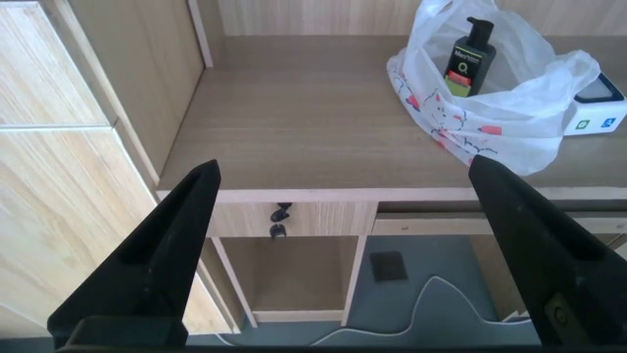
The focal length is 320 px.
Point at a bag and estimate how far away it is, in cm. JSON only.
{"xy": [490, 108], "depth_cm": 40.2}
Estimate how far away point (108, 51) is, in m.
0.335
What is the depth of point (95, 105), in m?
0.339
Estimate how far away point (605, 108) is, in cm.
49.7
